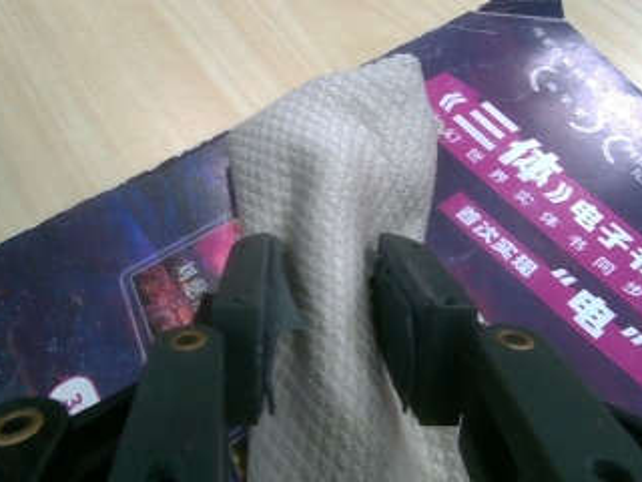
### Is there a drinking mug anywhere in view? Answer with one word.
No

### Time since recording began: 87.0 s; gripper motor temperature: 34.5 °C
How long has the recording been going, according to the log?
87.0 seconds

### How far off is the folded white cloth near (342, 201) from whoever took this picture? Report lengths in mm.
About 93 millimeters from the camera.

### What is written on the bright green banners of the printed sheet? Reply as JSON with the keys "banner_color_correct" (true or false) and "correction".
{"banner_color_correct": false, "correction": "The banners are magenta-pink, not green, and carry white Chinese characters."}

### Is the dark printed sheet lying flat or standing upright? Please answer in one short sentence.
It is lying flat on the surface.

